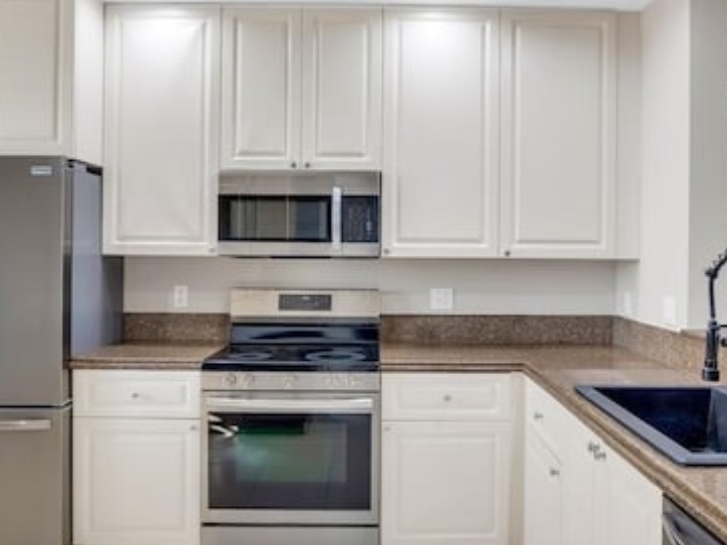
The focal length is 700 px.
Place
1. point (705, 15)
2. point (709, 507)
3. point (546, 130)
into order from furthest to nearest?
1. point (546, 130)
2. point (705, 15)
3. point (709, 507)

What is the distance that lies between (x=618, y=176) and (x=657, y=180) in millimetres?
235

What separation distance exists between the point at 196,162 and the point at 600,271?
2.03 m

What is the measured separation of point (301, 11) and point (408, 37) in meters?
0.50

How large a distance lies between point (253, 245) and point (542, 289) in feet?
4.74

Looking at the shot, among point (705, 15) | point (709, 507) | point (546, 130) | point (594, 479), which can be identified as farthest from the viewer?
point (546, 130)

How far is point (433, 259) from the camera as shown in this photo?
11.3 ft

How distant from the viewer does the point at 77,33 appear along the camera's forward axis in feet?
9.67

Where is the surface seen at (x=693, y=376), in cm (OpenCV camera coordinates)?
(118, 37, 248)

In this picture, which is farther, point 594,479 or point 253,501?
point 253,501

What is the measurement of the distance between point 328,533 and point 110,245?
1589 millimetres

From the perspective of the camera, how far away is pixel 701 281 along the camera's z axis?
267cm

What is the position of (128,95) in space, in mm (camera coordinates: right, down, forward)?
(-1063, -801, 3177)

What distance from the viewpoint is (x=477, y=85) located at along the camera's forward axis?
10.3 feet

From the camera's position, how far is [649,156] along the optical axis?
9.92ft

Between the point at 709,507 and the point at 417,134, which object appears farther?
the point at 417,134

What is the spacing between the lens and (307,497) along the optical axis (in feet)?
9.51

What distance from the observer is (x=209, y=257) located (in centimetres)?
343

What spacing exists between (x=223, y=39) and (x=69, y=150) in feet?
2.74

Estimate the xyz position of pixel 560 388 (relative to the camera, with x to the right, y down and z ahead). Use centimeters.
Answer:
(65, 38, 229)

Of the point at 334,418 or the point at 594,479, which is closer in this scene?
the point at 594,479

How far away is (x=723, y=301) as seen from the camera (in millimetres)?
3033

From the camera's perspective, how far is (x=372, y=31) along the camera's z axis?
315 centimetres
